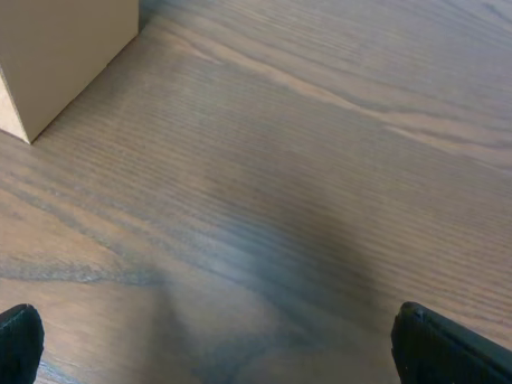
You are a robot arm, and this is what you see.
### Move the end effector until it points at the cardboard box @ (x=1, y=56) — how far in each direction, sideways and vertical (inches)?
4.0 in left, 2.4 in up

### How far must you still advance to be level with the cardboard box (inches)?
roughly 4.4 in

